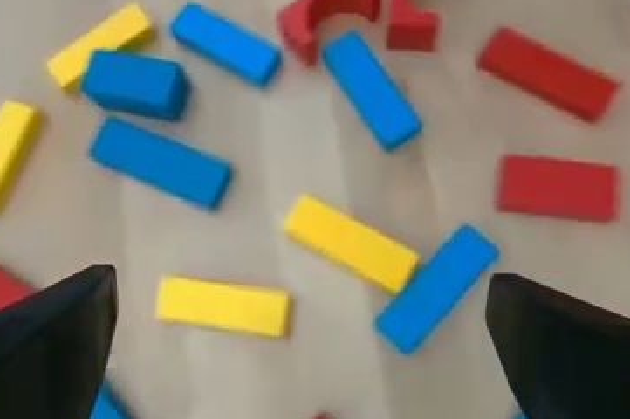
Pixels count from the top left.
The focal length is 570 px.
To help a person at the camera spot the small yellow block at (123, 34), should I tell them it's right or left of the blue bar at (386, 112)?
left

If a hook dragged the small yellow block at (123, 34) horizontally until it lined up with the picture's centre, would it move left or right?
right

